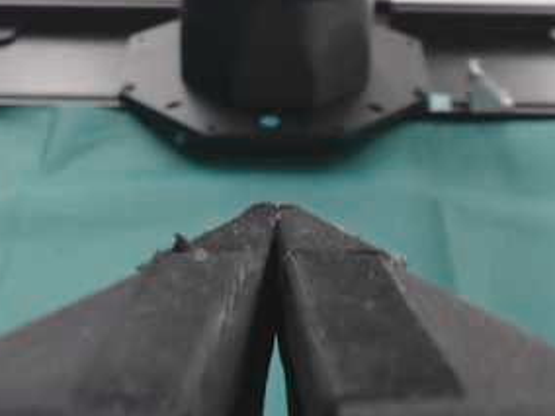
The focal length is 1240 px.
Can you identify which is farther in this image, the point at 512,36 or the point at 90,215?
the point at 512,36

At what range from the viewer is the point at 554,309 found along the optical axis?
0.553 metres

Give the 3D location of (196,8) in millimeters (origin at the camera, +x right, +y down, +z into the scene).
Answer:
(-42, -104, 648)

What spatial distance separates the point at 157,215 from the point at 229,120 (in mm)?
78

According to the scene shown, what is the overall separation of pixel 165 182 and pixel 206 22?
0.292 ft

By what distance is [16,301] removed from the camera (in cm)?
53.7

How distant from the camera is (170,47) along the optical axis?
71.8 cm

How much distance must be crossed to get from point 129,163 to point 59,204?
0.050m

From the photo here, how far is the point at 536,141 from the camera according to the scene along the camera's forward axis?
2.200ft

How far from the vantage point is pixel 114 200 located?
1.989 feet

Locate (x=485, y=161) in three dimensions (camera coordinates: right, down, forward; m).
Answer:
(0.109, -0.025, 0.653)

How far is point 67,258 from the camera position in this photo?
1.854 ft

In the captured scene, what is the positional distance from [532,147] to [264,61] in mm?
151

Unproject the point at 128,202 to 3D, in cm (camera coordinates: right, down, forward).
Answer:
(-7.3, -0.3, 60.7)

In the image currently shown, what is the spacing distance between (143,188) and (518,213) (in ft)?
0.611

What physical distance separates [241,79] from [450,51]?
0.192m

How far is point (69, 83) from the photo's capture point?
2.346 ft

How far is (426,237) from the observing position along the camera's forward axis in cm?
59.2

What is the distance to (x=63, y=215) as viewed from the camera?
59.4cm
